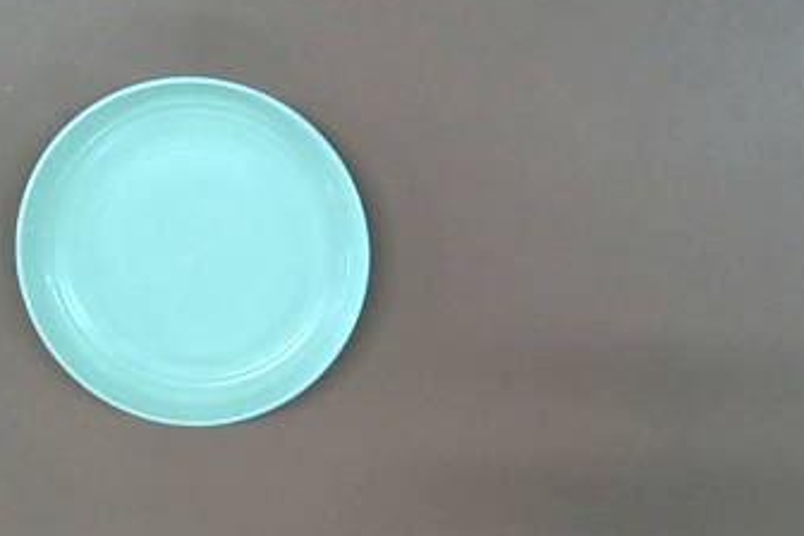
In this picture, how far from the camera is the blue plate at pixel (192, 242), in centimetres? 54 centimetres.
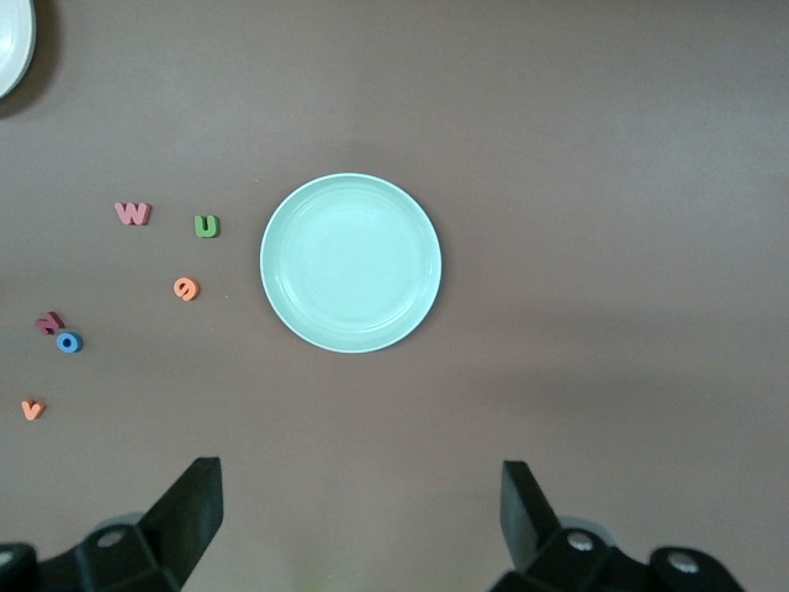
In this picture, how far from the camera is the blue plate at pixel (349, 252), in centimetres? 54 centimetres.
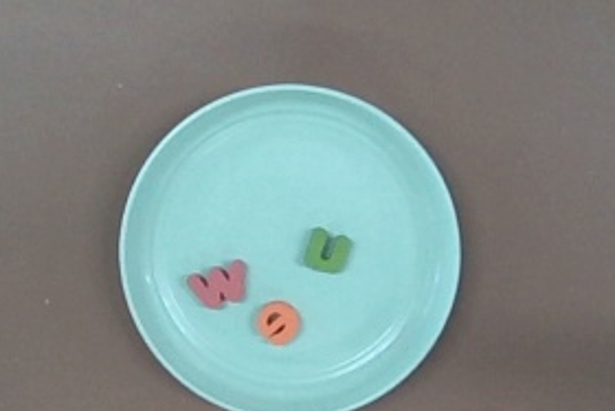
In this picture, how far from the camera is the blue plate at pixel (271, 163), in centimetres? 50 centimetres.
